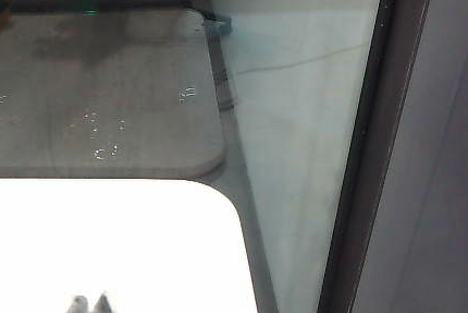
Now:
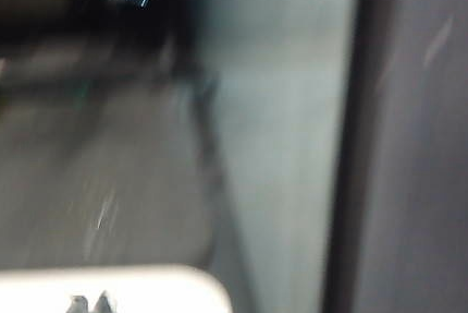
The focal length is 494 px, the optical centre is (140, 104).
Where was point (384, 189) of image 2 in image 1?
[415, 101]
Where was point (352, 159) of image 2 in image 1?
[382, 71]
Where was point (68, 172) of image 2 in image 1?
[74, 85]
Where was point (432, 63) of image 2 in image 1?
out of view
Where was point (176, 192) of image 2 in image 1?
[186, 109]
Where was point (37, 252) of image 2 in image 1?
[41, 155]
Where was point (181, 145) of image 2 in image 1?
[192, 67]
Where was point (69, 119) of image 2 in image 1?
[76, 37]
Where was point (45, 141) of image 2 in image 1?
[50, 55]
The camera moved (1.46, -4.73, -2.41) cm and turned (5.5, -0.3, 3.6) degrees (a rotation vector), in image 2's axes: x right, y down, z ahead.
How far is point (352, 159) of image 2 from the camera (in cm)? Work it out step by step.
Same point in image 1: (382, 71)
Lens distortion: small
Without the rotation = (382, 71) rotated by (-5.5, 0.3, -3.6) degrees = (383, 103)
Shift in y = 103 − 159 = -56 px
Pixels from centre = 103 − 104 = -1 px
Depth = (focal length × move down − pixels from centre × move ahead) / shift = (494 × (-4.73) − (-1) × (-2.41)) / (-56) = (-2336.62 − 2.41) / (-56) = -2339.03 / (-56) = 41.8 cm
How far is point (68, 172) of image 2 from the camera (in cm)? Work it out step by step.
Same point in image 1: (74, 85)
Lens distortion: small
Without the rotation = (74, 85) rotated by (-5.5, 0.3, -3.6) degrees = (77, 137)
Shift in y = 137 − 172 = -35 px
Pixels from centre = 137 − 104 = 33 px
Depth = (focal length × move down − pixels from centre × move ahead) / shift = (494 × (-4.73) − 33 × (-2.41)) / (-35) = (-2336.62 − (-79.53)) / (-35) = -2257.09 / (-35) = 64.5 cm
